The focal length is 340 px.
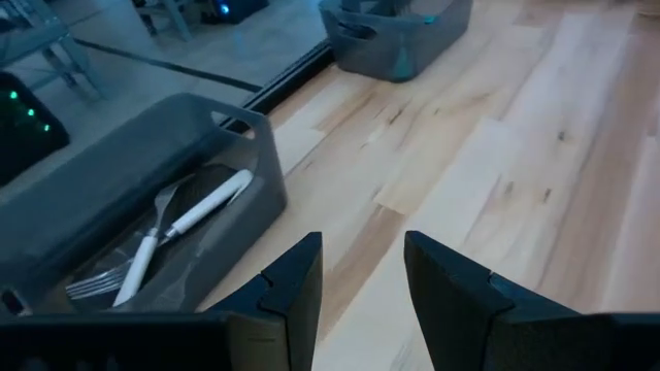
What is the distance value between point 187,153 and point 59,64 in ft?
10.066

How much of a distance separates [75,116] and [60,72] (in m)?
0.595

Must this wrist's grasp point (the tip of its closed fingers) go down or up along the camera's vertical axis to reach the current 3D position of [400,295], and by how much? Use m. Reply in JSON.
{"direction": "down", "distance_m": 0.054}

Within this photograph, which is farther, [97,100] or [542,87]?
[97,100]

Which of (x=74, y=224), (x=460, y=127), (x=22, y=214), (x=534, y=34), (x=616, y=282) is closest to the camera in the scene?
(x=616, y=282)

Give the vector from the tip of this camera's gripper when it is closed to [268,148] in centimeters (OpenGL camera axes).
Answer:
(-6.0, 5.0, -14.8)

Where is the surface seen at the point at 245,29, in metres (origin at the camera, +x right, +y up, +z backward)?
(-0.756, 1.380, -2.876)

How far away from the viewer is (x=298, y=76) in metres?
0.434

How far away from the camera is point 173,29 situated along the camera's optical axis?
322.2 cm

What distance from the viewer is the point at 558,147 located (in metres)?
0.293

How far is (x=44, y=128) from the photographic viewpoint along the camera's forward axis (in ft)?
6.685

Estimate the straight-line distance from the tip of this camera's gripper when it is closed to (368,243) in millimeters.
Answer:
155

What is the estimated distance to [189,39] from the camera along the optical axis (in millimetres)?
2964

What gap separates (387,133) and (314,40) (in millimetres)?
2374

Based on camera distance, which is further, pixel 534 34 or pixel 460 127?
pixel 534 34

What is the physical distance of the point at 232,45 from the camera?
8.805ft

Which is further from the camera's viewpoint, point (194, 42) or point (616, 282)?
point (194, 42)

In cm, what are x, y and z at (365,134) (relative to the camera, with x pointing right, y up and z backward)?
(3.4, 5.7, -35.2)

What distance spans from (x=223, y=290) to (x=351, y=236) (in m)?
0.107

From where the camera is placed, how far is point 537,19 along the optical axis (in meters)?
0.456

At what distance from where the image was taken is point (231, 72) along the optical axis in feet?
7.781

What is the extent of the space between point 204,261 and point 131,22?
4.393 meters

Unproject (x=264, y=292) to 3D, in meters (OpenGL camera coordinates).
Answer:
(-0.014, -0.020, -0.066)

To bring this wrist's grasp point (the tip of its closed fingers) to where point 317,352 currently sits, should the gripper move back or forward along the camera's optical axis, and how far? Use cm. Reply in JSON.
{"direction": "forward", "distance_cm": 10.3}

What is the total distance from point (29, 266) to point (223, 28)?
126.27 inches

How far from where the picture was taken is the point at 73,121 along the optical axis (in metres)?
2.317

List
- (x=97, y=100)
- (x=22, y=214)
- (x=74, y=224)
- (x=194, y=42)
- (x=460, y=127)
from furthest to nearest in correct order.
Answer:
1. (x=194, y=42)
2. (x=97, y=100)
3. (x=460, y=127)
4. (x=74, y=224)
5. (x=22, y=214)
